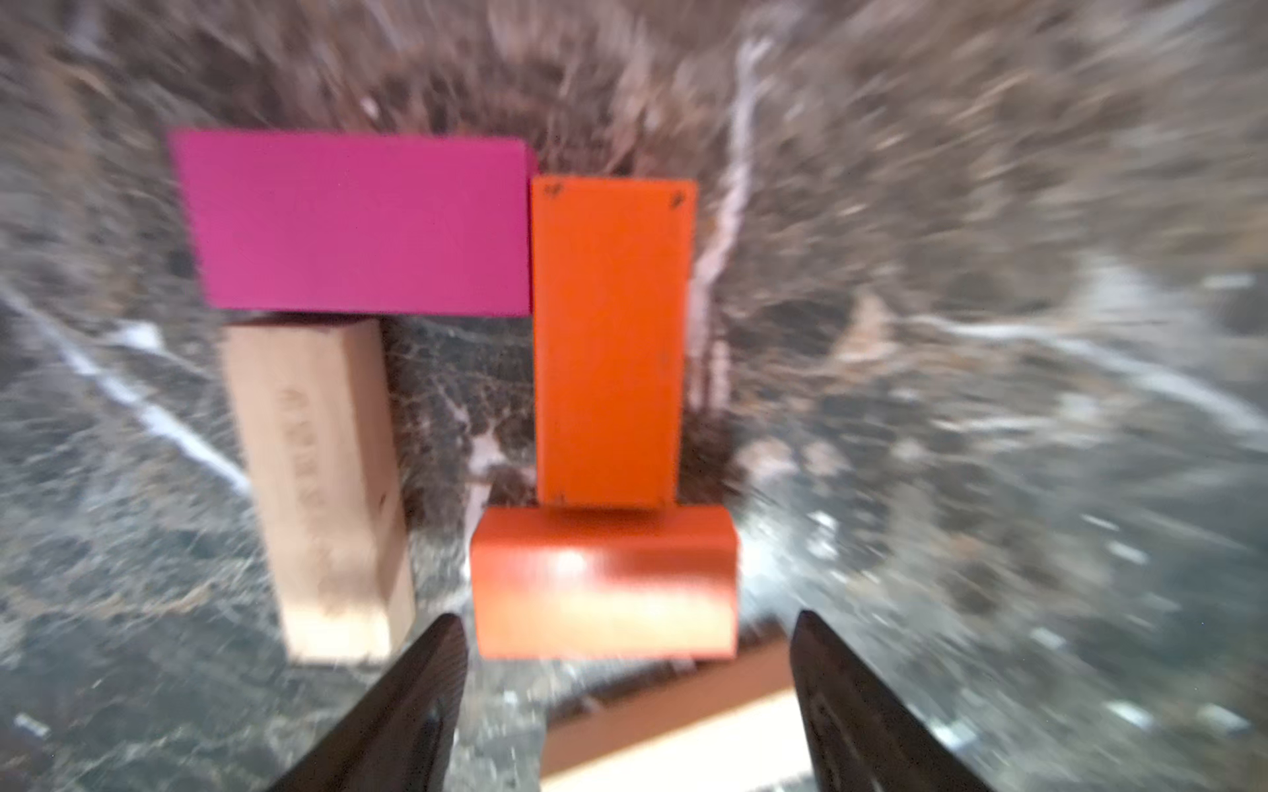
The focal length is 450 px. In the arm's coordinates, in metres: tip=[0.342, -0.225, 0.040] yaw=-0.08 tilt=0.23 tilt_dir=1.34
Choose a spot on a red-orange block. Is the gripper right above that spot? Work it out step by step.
Red-orange block: at (588, 581)
Going straight down, the gripper lands at: (622, 619)
Offset right in the picture: about -0.008 m
Offset up in the picture: about 0.009 m
Picture right, in the arm's axes = (cos(yaw), sin(yaw)) = (cos(-0.08), sin(-0.08)) = (0.997, -0.080)
Picture up, in the arm's axes = (-sin(yaw), cos(yaw)) = (0.080, 0.997)
Move = offset right * picture right + offset up * picture up = -0.008 * (0.997, -0.080) + 0.009 * (0.080, 0.997) = (-0.007, 0.010) m
New position = tip + move = (0.342, -0.225) + (-0.007, 0.010) = (0.335, -0.215) m
Distance to move = sqrt((-0.007)^2 + 0.010^2) = 0.012 m
Lined up (within 0.02 m)? 0.012 < 0.02, so yes
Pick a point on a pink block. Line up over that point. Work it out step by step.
Pink block: at (345, 224)
Going straight down, the gripper lands at: (622, 619)
Offset right in the picture: about -0.049 m
Offset up in the picture: about 0.078 m
Picture right, in the arm's axes = (cos(yaw), sin(yaw)) = (cos(-0.08), sin(-0.08)) = (0.997, -0.080)
Picture up, in the arm's axes = (-sin(yaw), cos(yaw)) = (0.080, 0.997)
Move = offset right * picture right + offset up * picture up = -0.049 * (0.997, -0.080) + 0.078 * (0.080, 0.997) = (-0.043, 0.082) m
New position = tip + move = (0.342, -0.225) + (-0.043, 0.082) = (0.299, -0.143) m
Distance to move = sqrt((-0.043)^2 + 0.082^2) = 0.093 m
Lined up to begin with (within 0.02 m)? 0.093 >= 0.02, so no
